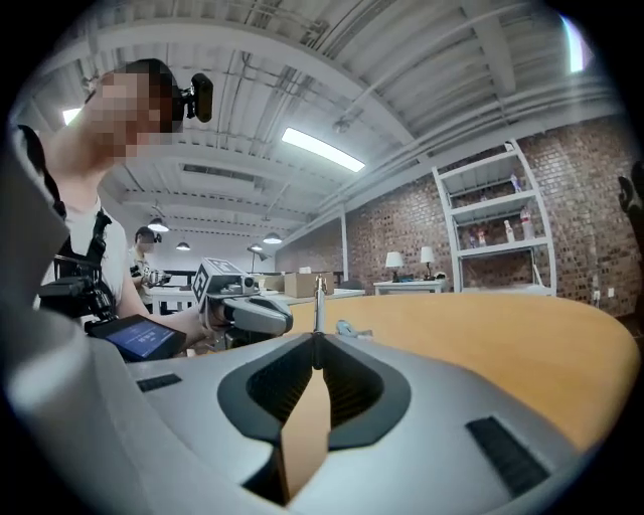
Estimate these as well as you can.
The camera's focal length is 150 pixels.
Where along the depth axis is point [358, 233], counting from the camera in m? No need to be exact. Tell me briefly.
Approximately 3.1 meters.
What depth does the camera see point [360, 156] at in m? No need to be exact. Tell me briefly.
I'd say 2.3 meters.
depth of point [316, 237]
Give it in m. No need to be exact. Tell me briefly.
Estimated at 4.4 meters.
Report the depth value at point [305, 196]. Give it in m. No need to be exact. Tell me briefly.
About 3.7 meters.
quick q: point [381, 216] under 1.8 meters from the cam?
No
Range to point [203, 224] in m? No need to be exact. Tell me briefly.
4.4 meters, roughly.
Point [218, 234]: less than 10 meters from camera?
Yes
